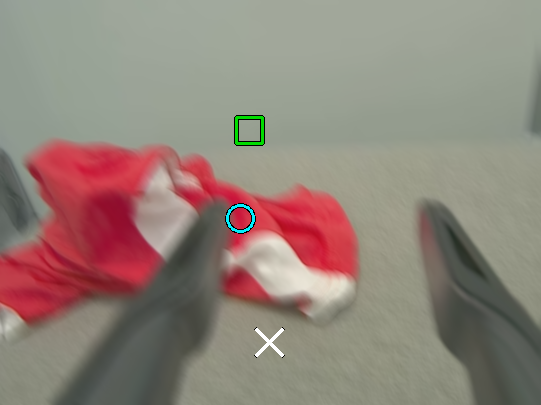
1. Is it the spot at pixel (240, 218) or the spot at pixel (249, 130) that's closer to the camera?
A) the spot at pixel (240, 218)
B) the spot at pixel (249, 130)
A)
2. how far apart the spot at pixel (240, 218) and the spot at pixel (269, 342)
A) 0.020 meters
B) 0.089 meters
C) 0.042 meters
B)
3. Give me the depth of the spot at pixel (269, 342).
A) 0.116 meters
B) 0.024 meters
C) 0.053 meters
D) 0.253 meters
D)
